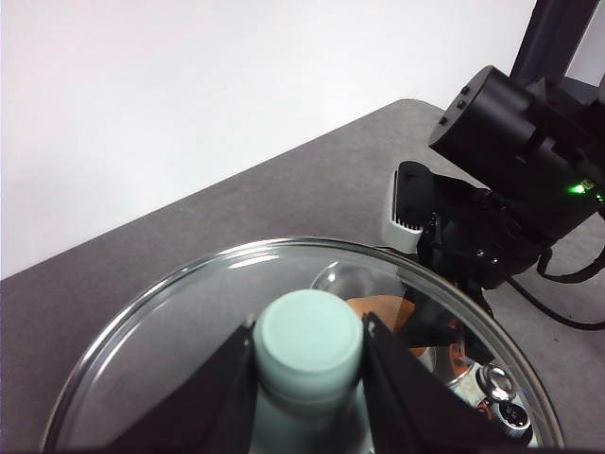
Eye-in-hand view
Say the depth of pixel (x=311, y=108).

Close to 80.7 cm.

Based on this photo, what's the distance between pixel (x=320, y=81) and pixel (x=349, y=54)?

The distance is about 7.8 cm.

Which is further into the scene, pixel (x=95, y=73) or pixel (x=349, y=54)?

Pixel (x=349, y=54), it's more distant.

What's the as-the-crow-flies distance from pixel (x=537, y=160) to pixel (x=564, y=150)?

Looks like 1.6 cm.

